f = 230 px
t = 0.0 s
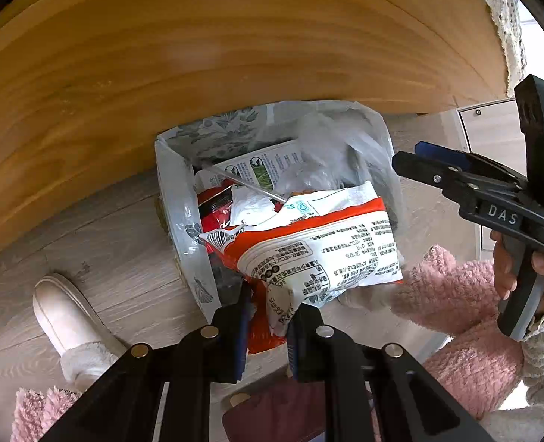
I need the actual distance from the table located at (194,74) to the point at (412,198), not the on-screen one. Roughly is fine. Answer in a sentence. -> The point at (412,198) lies at a distance from the table located at (194,74) of about 70 cm.
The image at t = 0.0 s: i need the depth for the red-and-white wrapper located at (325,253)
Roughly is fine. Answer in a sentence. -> The scene depth at the red-and-white wrapper located at (325,253) is 10 cm.
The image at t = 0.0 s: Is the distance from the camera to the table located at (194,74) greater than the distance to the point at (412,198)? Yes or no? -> No
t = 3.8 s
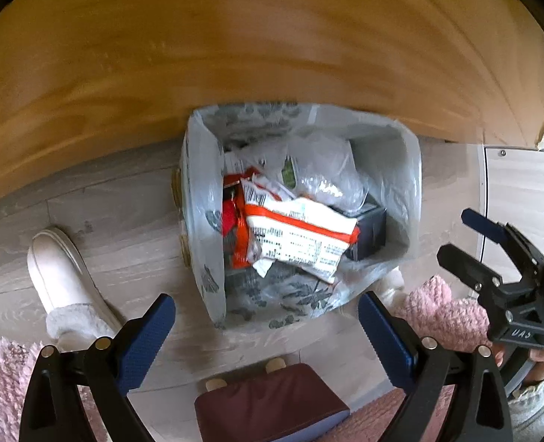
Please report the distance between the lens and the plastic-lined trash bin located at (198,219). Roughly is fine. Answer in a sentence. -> The distance from the camera to the plastic-lined trash bin located at (198,219) comes out to 16 cm.
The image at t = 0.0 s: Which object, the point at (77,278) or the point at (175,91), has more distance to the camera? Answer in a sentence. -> Comparing the point at (77,278) with the point at (175,91), the object at greater depth is the point at (77,278).
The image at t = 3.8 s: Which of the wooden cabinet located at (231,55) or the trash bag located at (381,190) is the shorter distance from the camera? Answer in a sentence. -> Depth-wise, of the wooden cabinet located at (231,55) and the trash bag located at (381,190), the nearer is the wooden cabinet.
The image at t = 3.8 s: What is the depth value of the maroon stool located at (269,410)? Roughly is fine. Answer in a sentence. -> The depth of the maroon stool located at (269,410) is 27 cm.
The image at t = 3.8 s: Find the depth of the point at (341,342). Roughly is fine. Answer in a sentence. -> Relative to the camera, the point at (341,342) sits at a depth of 51 cm.
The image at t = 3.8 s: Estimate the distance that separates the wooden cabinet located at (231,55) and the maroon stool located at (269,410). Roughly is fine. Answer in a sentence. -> Between the wooden cabinet located at (231,55) and the maroon stool located at (269,410), the distance is 42 cm.
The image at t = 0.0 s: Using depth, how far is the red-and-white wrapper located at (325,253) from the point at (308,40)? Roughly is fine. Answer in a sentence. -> The straight-line distance between the red-and-white wrapper located at (325,253) and the point at (308,40) is 12 cm.
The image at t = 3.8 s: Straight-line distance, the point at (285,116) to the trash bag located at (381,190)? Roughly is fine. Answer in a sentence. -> Taking depth into account, the point at (285,116) and the trash bag located at (381,190) are 18 cm apart.
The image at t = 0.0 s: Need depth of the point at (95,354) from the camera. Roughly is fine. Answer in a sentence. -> The camera is separated from the point at (95,354) by 20 cm.
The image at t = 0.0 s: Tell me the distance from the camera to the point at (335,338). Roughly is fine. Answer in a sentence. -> The range from the camera to the point at (335,338) is 7 cm.
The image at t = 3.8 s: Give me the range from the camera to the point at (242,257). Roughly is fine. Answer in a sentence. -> The point at (242,257) appears at a camera distance of 20 cm.
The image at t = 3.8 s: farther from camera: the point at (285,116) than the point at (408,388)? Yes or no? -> Yes
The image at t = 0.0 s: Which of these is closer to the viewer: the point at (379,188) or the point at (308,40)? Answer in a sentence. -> From the camera's viewpoint, the closer of the point at (379,188) and the point at (308,40) is the point at (308,40).
